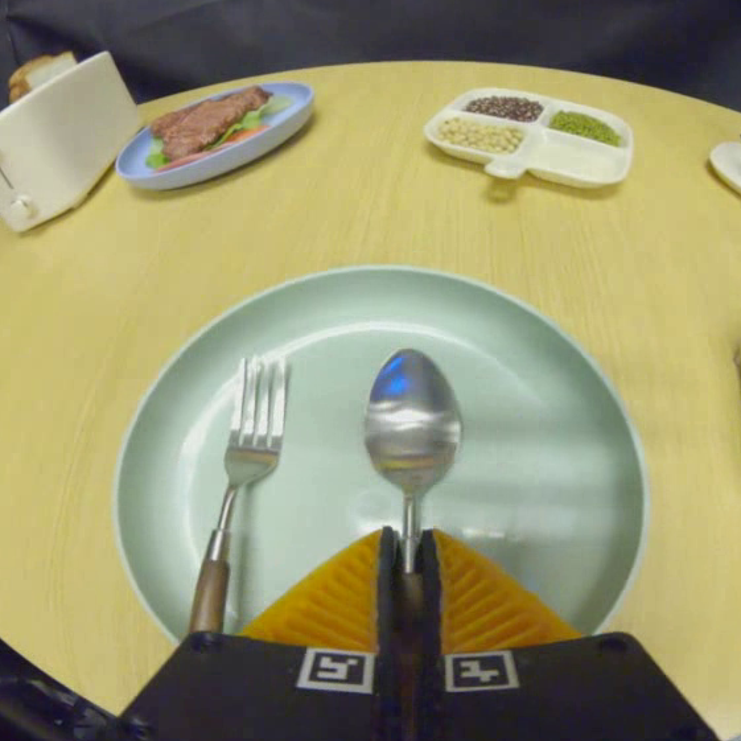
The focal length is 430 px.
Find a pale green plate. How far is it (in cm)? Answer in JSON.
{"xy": [544, 493], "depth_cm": 15.1}
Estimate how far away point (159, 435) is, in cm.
15.3
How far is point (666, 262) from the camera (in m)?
0.230
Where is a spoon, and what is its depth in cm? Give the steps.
Location: (412, 428)
Edge pixels: (377, 469), (457, 447)
Apparent size = √((457 − 377)² + (469 − 447)²) = 83 px
Physical size ≈ 3.1 cm
Depth = focal length × physical size / apparent size = 430 × 3.1 / 83 = 16.1 cm
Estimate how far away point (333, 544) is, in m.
0.145
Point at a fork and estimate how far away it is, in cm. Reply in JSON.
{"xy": [243, 466], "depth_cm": 15.6}
